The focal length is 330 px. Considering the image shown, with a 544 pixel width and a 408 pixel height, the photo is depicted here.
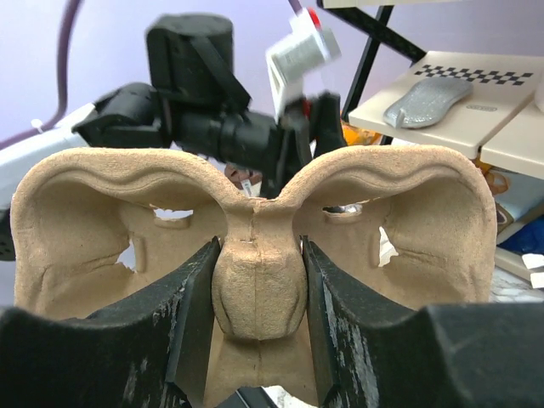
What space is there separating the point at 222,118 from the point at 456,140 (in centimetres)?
33.3

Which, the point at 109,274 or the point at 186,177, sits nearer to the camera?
the point at 186,177

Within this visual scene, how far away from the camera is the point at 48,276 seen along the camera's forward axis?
134 mm

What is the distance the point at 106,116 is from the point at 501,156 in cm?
44.8

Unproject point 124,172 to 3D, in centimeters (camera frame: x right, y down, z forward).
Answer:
(-5.3, -1.2, 11.7)

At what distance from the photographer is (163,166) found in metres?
0.114

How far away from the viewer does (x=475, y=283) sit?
14.1 cm

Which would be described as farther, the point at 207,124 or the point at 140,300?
the point at 207,124

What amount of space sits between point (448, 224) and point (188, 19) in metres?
0.255

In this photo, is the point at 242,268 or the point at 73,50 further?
the point at 73,50

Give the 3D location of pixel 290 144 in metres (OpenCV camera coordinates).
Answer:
(0.012, -0.045, 0.247)

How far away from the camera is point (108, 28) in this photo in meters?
0.662

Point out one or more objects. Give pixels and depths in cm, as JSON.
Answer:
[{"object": "cardboard cup carrier", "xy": [255, 255], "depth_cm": 11.3}]

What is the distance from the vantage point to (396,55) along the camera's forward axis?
0.801 metres

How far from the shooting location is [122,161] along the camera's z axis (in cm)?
11.6

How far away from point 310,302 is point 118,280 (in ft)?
0.312

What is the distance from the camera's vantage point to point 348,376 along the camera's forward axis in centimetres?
6.3

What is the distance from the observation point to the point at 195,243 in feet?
0.509
